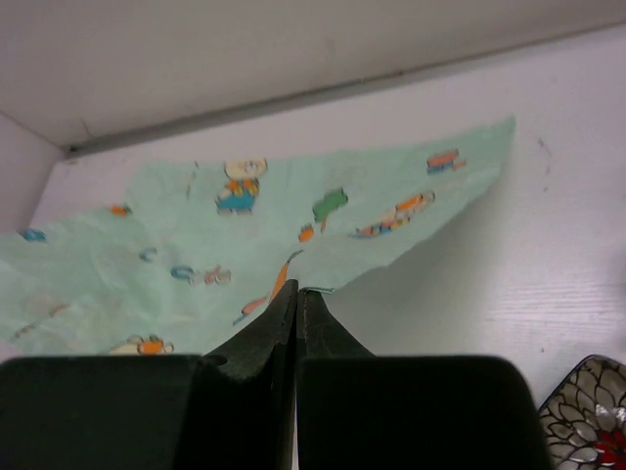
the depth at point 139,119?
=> approximately 26.7 inches
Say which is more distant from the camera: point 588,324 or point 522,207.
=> point 522,207
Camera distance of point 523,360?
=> approximately 12.6 inches
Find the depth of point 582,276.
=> approximately 12.9 inches
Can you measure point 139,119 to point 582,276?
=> approximately 27.0 inches
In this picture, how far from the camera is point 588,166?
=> approximately 14.3 inches
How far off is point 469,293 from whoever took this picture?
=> approximately 14.1 inches
